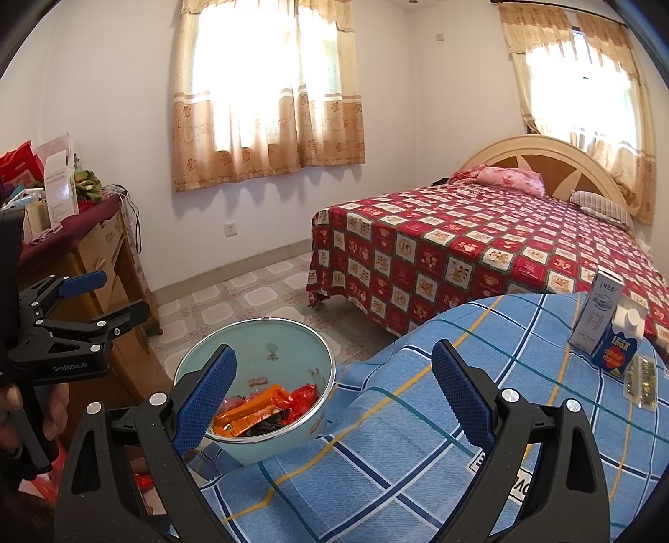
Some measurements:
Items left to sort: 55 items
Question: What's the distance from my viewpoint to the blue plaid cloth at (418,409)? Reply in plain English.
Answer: That's 22.3 centimetres.

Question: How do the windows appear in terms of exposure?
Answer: They are overexposed, glowing bright white behind the curtains.

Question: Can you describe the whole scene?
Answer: This is a bedroom with white walls, a tiled floor and two curtained windows. A bed with a wooden headboard stands at the back, and a wooden desk with assorted items on it is at the left. In front are a blue plaid surface with small boxes on it, a pale basin holding colourful wrapped items, and black gripper jaws.

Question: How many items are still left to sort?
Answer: 55 items

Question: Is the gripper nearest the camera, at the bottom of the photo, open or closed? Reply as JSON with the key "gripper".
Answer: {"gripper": "open"}

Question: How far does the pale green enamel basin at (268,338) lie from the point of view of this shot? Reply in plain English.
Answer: About 41.0 centimetres.

